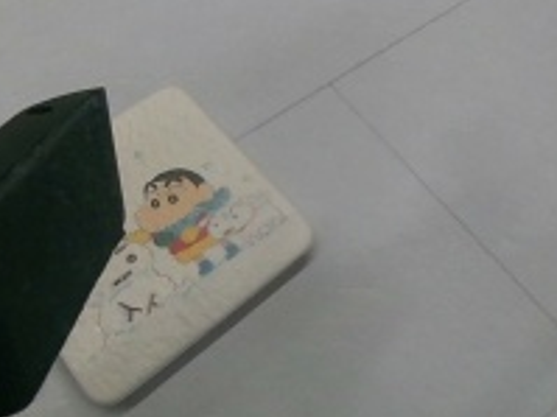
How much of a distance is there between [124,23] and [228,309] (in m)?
0.091

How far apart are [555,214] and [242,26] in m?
0.097

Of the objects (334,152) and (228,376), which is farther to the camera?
(334,152)

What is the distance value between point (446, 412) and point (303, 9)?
0.113 metres

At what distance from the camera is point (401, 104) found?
156 millimetres

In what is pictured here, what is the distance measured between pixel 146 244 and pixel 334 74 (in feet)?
0.219

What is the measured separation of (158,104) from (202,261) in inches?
1.75

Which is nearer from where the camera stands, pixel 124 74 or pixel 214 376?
pixel 214 376

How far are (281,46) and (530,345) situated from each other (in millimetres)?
99

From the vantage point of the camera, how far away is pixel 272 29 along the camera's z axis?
0.169 m

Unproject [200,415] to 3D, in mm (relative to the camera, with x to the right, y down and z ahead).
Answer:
(-16, 42, 126)

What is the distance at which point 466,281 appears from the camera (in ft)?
0.441

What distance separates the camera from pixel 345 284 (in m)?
0.136

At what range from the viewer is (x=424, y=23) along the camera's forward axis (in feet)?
0.547

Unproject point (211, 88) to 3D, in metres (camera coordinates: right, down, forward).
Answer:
(-0.018, -0.032, 0.162)

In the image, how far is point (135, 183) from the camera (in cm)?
14.3

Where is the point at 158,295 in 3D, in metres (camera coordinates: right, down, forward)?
(-0.025, 0.018, 0.132)

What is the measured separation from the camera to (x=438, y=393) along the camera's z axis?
0.125m

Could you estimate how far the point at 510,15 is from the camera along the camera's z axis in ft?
0.545

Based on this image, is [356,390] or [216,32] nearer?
[356,390]

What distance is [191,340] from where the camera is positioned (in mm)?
128
